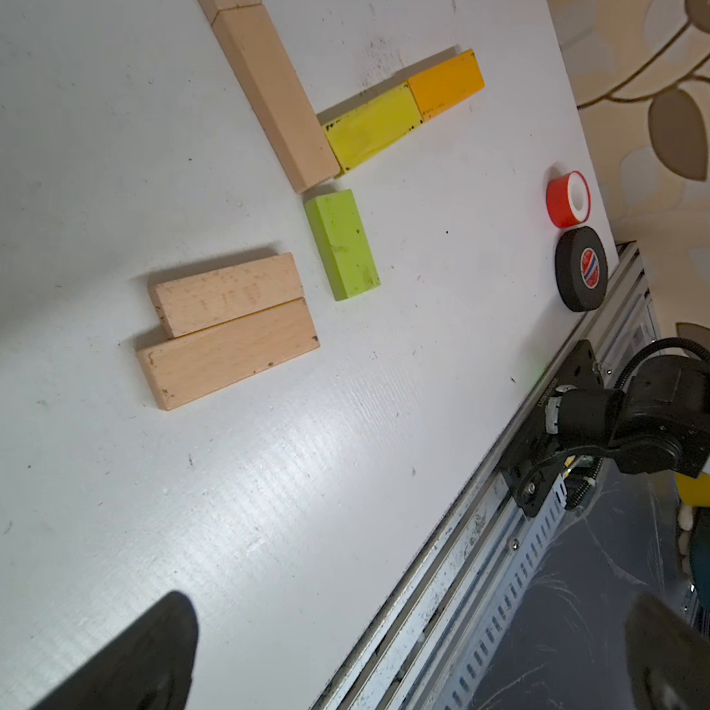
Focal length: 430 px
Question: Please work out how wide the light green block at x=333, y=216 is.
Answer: 0.032 meters.

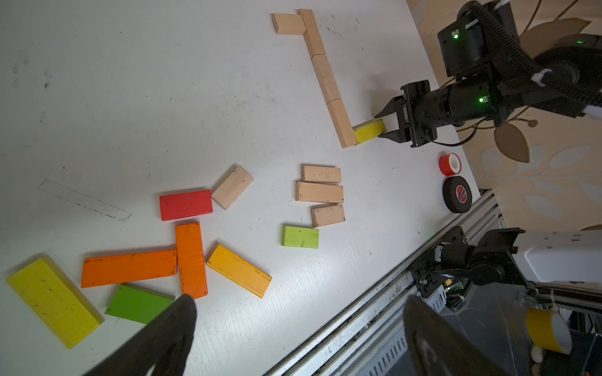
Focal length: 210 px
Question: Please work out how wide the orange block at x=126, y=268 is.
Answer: 0.028 meters.

